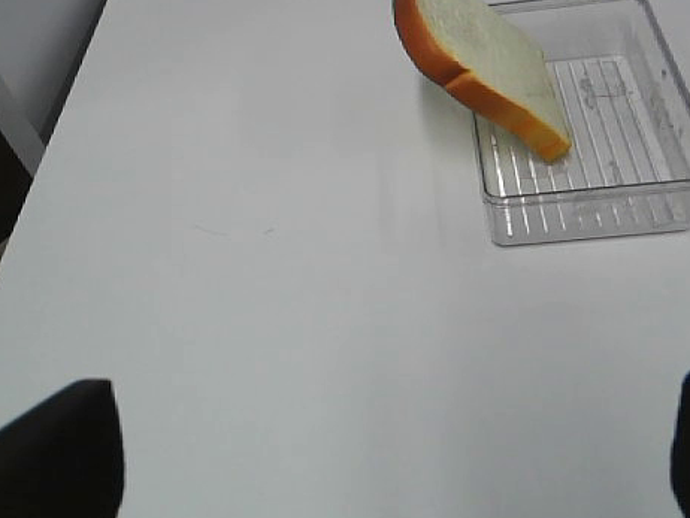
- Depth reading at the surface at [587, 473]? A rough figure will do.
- 35 centimeters
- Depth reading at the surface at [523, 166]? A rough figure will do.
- 48 centimeters
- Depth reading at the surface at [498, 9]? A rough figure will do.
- 51 centimeters
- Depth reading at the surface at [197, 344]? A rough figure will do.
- 43 centimeters
